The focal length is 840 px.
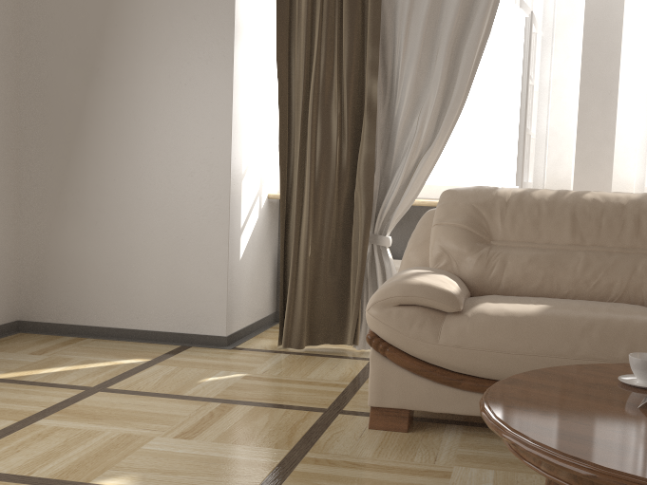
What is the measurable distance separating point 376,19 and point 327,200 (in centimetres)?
94

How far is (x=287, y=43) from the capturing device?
4.36m

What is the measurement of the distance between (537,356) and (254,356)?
1762mm

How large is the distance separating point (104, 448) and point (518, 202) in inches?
75.2

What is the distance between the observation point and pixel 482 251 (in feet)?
11.2

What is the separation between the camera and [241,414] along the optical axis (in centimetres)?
319

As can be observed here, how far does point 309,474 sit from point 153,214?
2.25 metres

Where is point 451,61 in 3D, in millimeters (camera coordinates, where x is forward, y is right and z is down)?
(4268, 651, -919)

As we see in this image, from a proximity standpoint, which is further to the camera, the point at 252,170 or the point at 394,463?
the point at 252,170

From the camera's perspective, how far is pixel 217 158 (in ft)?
14.3

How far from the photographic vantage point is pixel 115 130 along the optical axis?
14.7ft

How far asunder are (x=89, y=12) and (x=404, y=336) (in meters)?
2.62

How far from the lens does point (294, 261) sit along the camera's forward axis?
14.4ft

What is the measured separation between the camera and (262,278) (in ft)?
16.4

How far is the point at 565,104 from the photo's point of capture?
481cm

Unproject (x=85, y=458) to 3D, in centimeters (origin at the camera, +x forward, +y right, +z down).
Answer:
(265, -74, 68)

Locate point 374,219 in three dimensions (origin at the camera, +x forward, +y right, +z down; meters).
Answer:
(4.40, 0.27, -0.12)

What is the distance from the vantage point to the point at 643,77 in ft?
15.7

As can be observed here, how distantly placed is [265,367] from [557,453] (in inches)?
98.3

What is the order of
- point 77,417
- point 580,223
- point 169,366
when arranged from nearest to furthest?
point 77,417
point 580,223
point 169,366

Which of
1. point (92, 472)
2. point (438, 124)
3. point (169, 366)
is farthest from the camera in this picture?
point (438, 124)

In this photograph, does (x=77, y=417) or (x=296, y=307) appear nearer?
(x=77, y=417)

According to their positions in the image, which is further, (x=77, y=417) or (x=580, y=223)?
(x=580, y=223)
